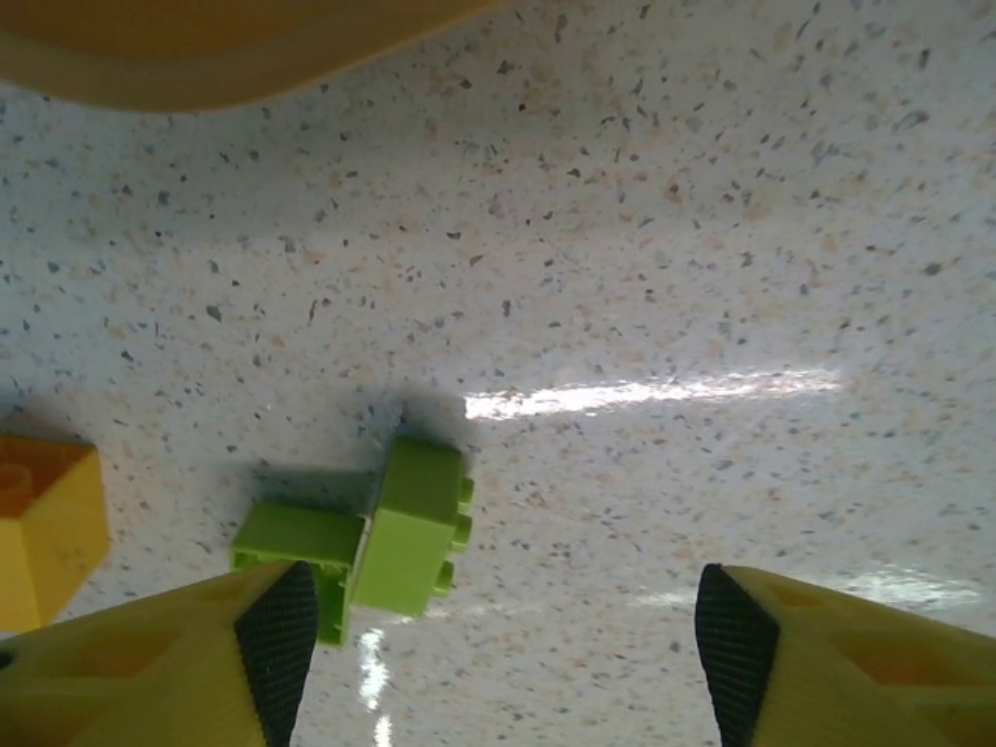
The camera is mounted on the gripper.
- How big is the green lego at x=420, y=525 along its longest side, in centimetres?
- 4.3 cm.
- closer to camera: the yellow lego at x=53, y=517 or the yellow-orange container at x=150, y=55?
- The yellow-orange container.
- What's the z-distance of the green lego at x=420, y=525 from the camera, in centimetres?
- 14.0 cm.
